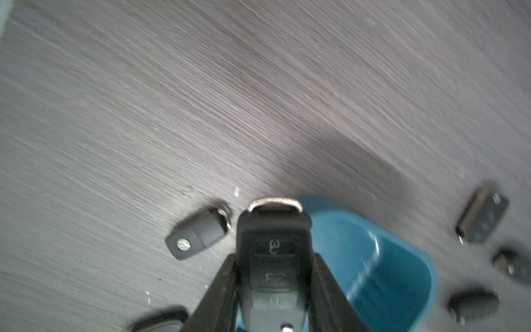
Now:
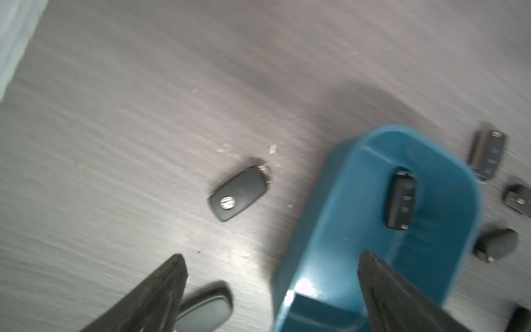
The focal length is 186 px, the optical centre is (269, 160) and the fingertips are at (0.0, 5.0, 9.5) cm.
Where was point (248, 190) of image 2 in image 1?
[206, 234]
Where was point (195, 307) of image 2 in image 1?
[153, 328]
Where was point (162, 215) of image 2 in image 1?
[125, 244]
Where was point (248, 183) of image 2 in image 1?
[206, 227]
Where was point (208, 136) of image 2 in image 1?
[171, 174]
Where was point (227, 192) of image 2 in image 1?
[184, 235]
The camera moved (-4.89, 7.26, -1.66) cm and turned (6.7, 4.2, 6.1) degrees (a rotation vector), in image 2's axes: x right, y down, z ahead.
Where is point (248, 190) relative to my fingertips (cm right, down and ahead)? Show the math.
Match in image 1: (206, 234)
Lens distortion: small
Without the rotation = (206, 234) rotated by (-6.7, -4.2, -6.1) degrees = (196, 271)
Disparity in y = 271 − 190 = 81 px
Pixels from centre = 271 − 160 = 111 px
Depth = (focal length × move down − pixels from centre × move ahead) ÷ disparity = (186 × 7.26 − 111 × (-1.66)) ÷ 81 = (1350.36 − (-184.26)) ÷ 81 = 1534.62 ÷ 81 = 18.9 cm
Right of the camera ≈ -2.1 cm
Down from the camera ≈ 2.9 cm
Offset = (right, down, depth) − fingertips = (-2.1, 2.9, 18.9) − (0.0, 5.0, 9.5) = (-2.1, -2.1, 9.4) cm
If I closed now, would that point be between the fingertips? no
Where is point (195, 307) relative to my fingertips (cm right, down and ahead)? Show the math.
Match in image 1: (153, 328)
Lens distortion: small
Without the rotation = (153, 328) rotated by (-6.7, -4.2, -6.1) degrees = (139, 398)
Disparity in y = 398 − 307 = 91 px
Pixels from centre = 398 − 160 = 238 px
Depth = (focal length × move down − pixels from centre × move ahead) ÷ disparity = (186 × 7.26 − 238 × (-1.66)) ÷ 91 = (1350.36 − (-395.08)) ÷ 91 = 1745.44 ÷ 91 = 19.2 cm
Right of the camera ≈ -7.6 cm
Down from the camera ≈ 14.3 cm
Offset = (right, down, depth) − fingertips = (-7.6, 14.3, 19.2) − (0.0, 5.0, 9.5) = (-7.6, 9.3, 9.7) cm
If I closed now, would that point be between the fingertips? no
